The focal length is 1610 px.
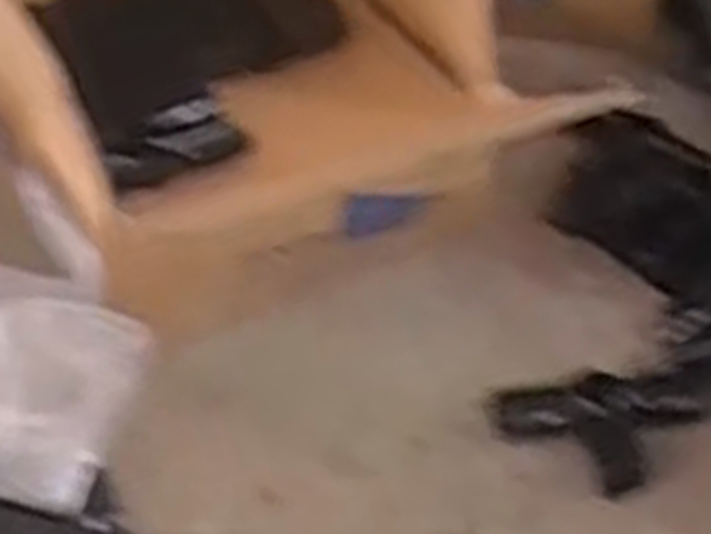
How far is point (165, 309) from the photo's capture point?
1036mm

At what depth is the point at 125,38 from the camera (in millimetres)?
1192

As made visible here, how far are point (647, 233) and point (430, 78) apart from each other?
20.1 cm

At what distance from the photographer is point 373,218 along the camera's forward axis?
1.08 metres

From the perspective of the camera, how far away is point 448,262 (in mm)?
1127

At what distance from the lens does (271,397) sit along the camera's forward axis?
3.491 ft

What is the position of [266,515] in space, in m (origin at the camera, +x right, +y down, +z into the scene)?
(-0.056, 0.154, 1.010)

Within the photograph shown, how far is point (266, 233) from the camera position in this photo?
103.3 centimetres

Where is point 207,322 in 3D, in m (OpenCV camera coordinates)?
(-0.097, 0.036, 1.042)

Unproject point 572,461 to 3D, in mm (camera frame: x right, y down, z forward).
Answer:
(136, 123, 1039)

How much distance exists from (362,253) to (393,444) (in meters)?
0.14

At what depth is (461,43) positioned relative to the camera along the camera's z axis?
113.2cm

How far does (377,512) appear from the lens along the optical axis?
0.97m

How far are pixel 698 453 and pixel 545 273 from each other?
0.17 m

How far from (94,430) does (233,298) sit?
135 mm

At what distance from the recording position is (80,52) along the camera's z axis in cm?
117.5
